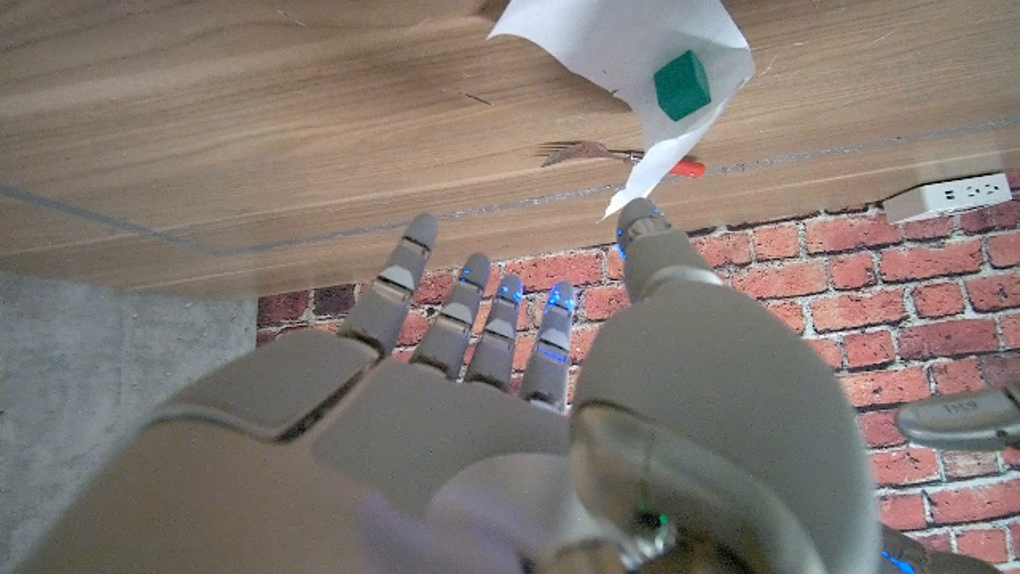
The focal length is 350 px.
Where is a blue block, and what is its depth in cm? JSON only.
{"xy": [679, 85], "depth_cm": 23.7}
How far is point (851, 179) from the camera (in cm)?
52.6
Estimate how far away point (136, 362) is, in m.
0.554
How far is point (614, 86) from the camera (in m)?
0.255
